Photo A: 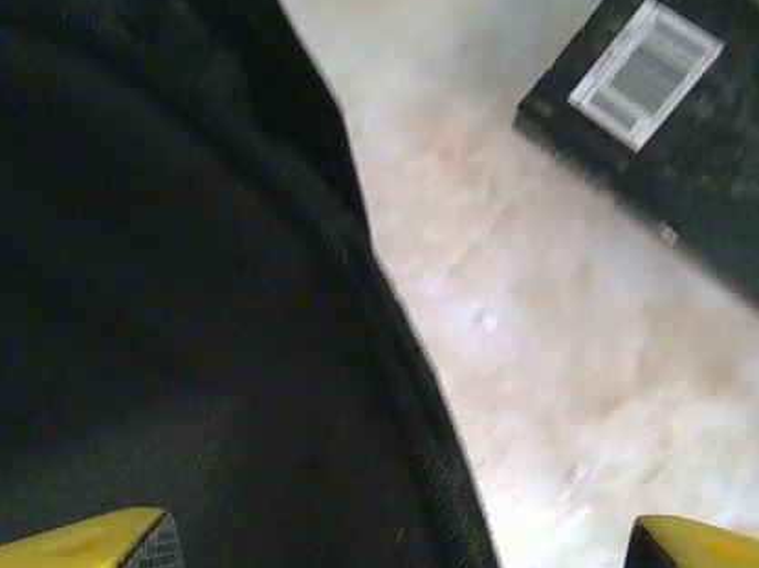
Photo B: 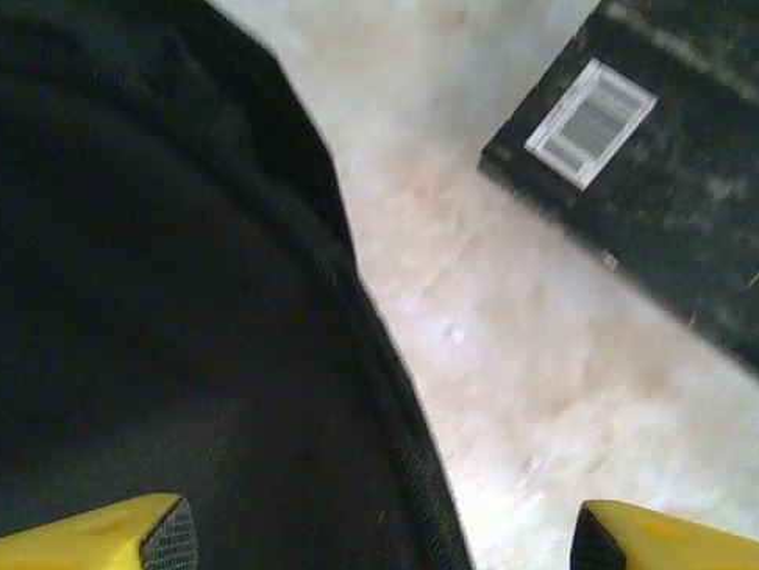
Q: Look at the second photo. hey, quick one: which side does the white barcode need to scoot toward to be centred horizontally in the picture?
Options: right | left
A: left
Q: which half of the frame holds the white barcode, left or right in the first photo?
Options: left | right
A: right
